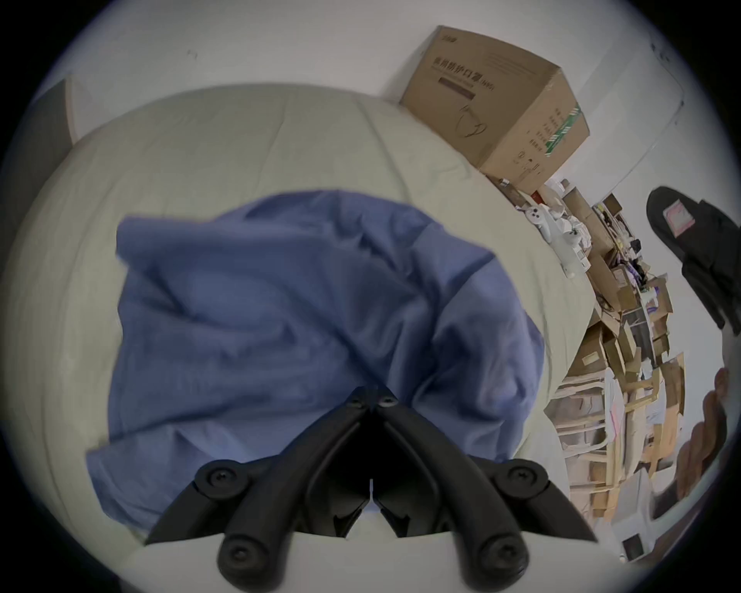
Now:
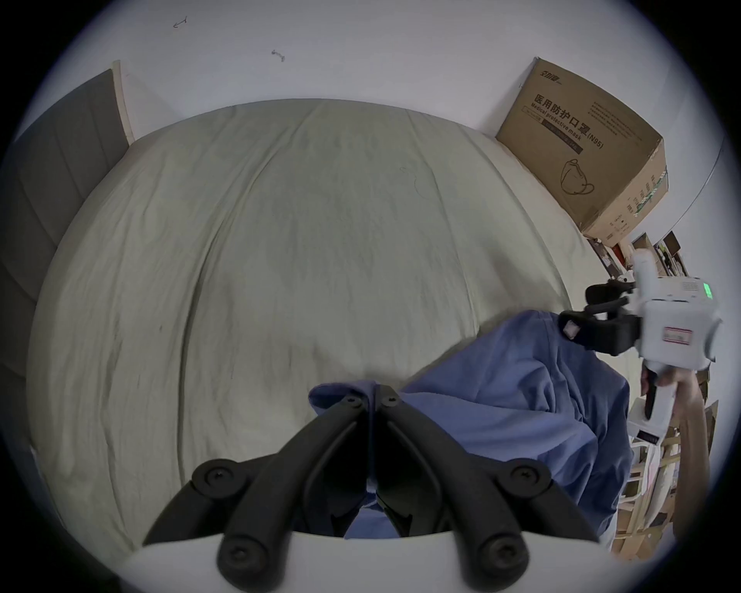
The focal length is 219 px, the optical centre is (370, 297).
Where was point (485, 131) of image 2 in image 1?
[387, 97]
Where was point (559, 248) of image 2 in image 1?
[422, 166]
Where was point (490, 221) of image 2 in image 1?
[324, 143]
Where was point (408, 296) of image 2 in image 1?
[208, 187]
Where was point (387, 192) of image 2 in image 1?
[230, 136]
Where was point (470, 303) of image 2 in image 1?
[261, 186]
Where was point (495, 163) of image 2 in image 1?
[374, 114]
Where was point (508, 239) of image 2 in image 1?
[339, 153]
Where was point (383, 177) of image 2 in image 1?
[234, 128]
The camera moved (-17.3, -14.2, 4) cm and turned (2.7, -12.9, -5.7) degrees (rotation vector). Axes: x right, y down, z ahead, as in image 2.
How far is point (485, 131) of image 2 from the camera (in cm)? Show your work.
In image 1: (387, 97)
Lens distortion: too large to triangulate
Depth by eye ≈ 70.8 cm
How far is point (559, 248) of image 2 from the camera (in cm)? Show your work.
In image 1: (422, 166)
Lens distortion: too large to triangulate
Depth by eye ≈ 34.7 cm
